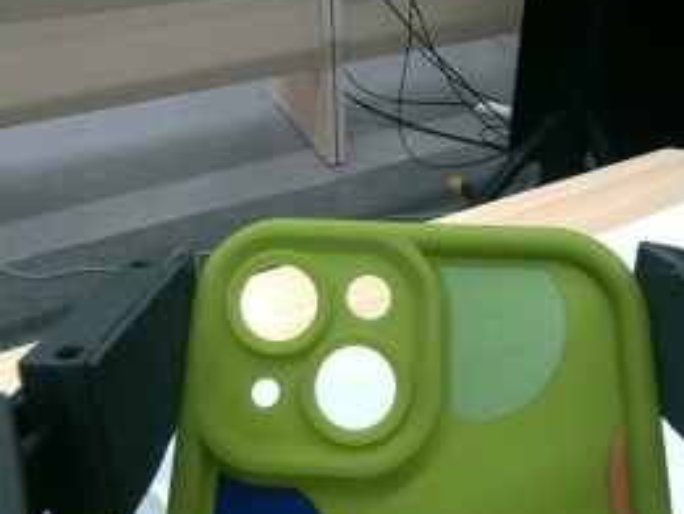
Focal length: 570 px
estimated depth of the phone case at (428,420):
3 in
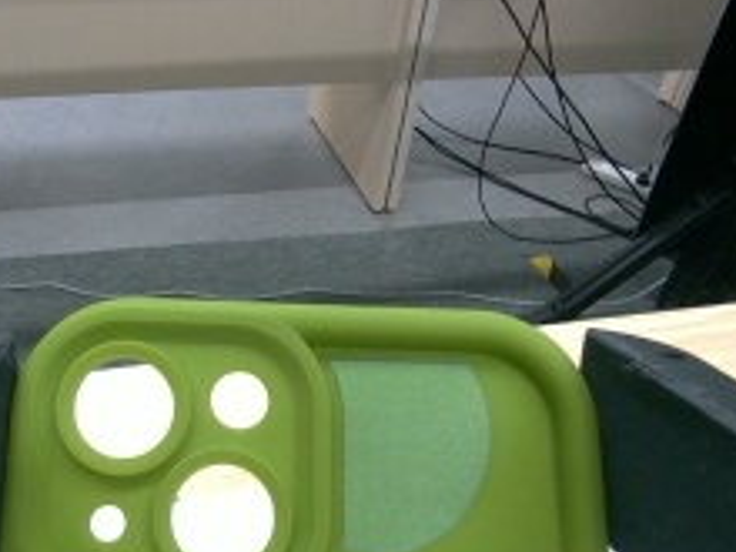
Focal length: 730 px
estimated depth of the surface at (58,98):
81 in
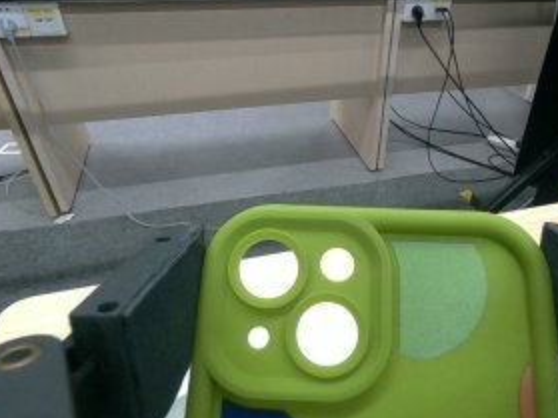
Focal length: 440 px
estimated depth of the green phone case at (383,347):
3 in
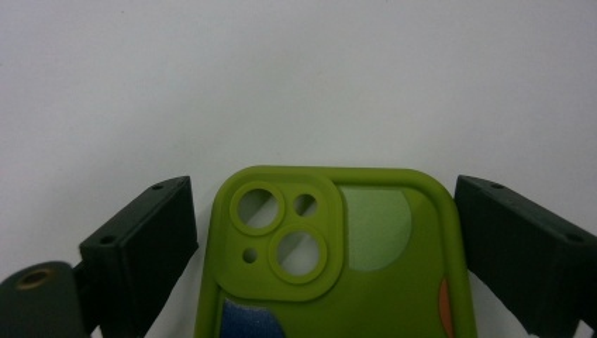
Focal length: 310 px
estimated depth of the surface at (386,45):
5 in
